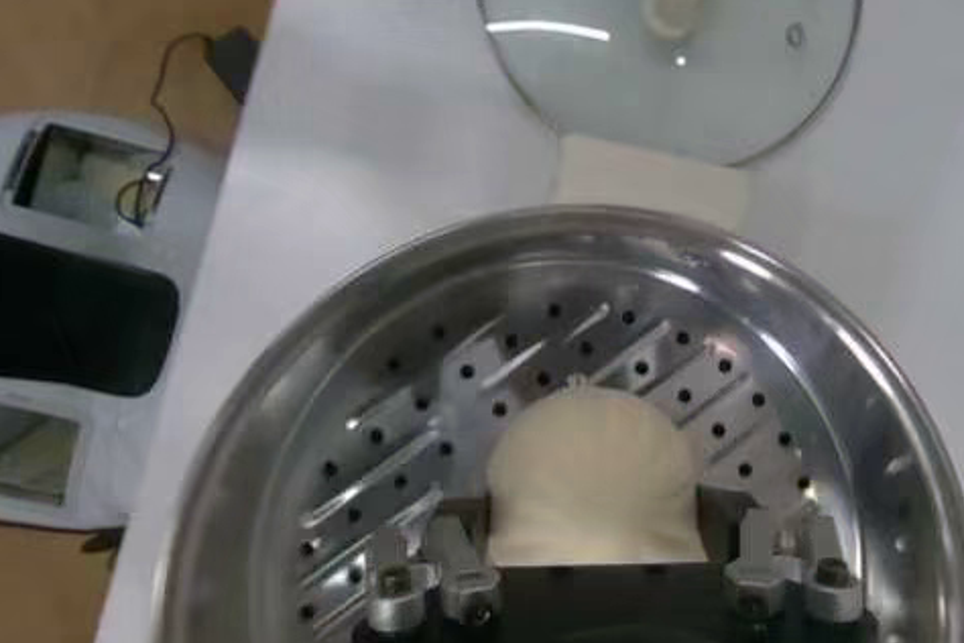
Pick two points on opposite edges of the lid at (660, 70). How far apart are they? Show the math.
Physical size ≈ 24.9 cm
Endpoints: (505, 70), (842, 70)
Size in the image = 842 - 505 = 337 px
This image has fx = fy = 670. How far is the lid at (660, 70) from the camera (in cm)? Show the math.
Depth = focal length * physical size / size in the image = 670 * 24.9 / 337 = 49.5 cm
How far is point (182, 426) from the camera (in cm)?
43.5
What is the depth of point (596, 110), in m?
0.473
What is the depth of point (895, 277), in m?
0.494
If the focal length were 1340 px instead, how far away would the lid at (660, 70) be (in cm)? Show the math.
Depth = focal length * physical size / size in the image = 1340 * 24.9 / 337 = 99.0 cm
